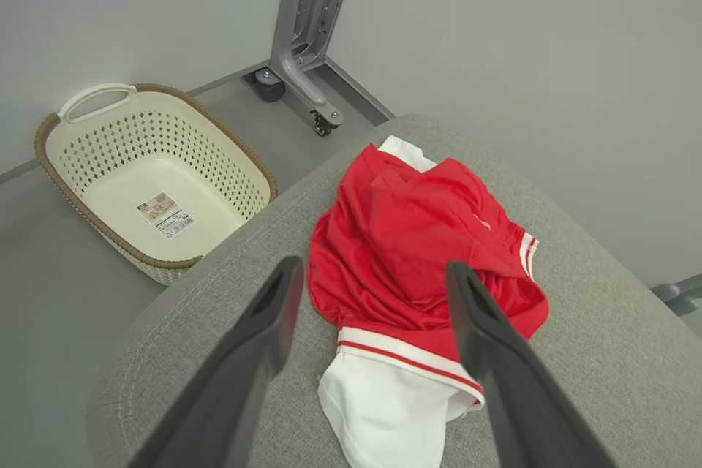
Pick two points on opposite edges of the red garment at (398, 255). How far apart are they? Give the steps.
Actual size ~ 20.7 cm
Edge pixels: (317, 224), (547, 312)
Size in the image = sqrt((547 - 317)**2 + (312 - 224)**2) = 246 px
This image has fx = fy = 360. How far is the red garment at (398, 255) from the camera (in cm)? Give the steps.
Depth = focal length * actual size / size in the image = 360 * 20.7 / 246 = 30.3 cm
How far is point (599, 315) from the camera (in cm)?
37.1
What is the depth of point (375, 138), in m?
0.42
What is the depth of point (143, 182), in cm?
63.2
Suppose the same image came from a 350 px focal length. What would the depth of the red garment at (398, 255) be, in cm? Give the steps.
Depth = focal length * actual size / size in the image = 350 * 20.7 / 246 = 29.5 cm
